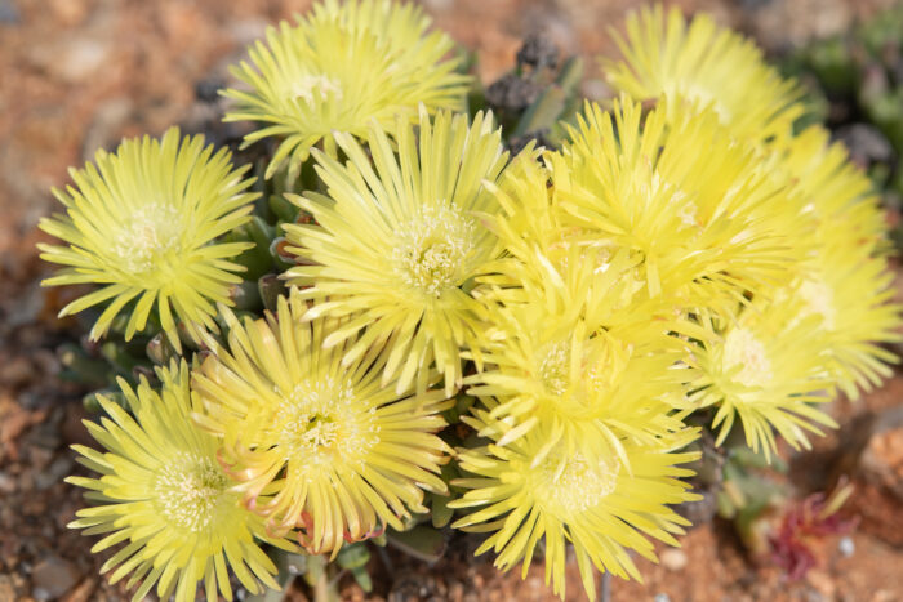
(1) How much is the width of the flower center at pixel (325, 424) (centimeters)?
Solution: 1.7 cm
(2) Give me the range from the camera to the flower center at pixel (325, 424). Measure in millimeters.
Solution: 197 mm
